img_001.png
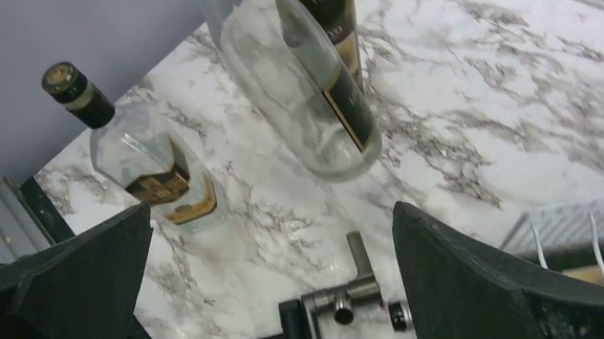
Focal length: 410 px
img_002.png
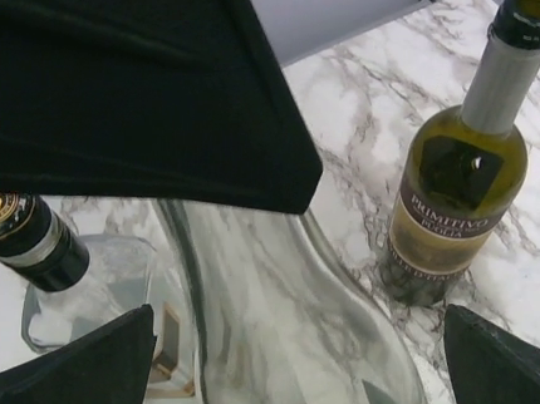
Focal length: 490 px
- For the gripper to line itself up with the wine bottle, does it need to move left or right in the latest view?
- right
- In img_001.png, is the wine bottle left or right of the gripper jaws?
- left
